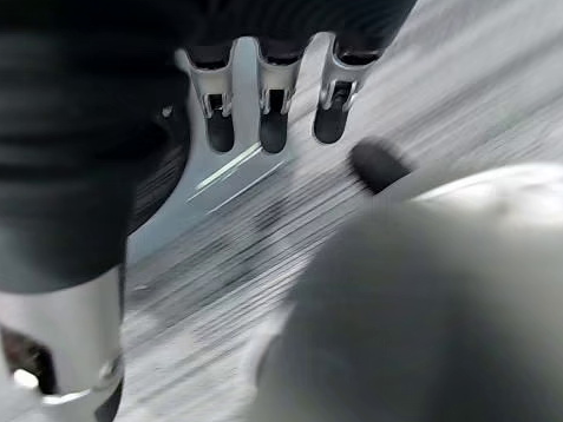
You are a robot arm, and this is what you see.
**In this picture, how far from the camera is pixel x=543, y=236?
A) 9.8 centimeters
B) 14.6 centimeters
C) 6.6 centimeters
D) 21.7 centimeters**
B)

**how far between pixel x=439, y=244 and pixel x=552, y=97
A) 27.8 centimeters
B) 14.3 centimeters
C) 105.6 centimeters
D) 54.2 centimeters**
D)

**Estimate the real-world distance between pixel x=132, y=295 and pixel x=439, y=299.
A) 104.4 centimeters
B) 194.0 centimeters
C) 56.2 centimeters**
C)

**Order pixel x=132, y=295 and pixel x=439, y=244 by distance to the camera: which is closest?
A) pixel x=132, y=295
B) pixel x=439, y=244**
B)

**Can you tell me whether pixel x=552, y=97 or pixel x=43, y=377 is closer to the camera?
A) pixel x=552, y=97
B) pixel x=43, y=377**
B)

**How far from pixel x=35, y=211 is pixel x=43, y=377?
A) 8.7 centimeters
B) 4.3 centimeters**
B)

**Depth of pixel x=439, y=299 minus depth of pixel x=35, y=211?
A) 13.0 centimeters
B) 7.1 centimeters**
B)

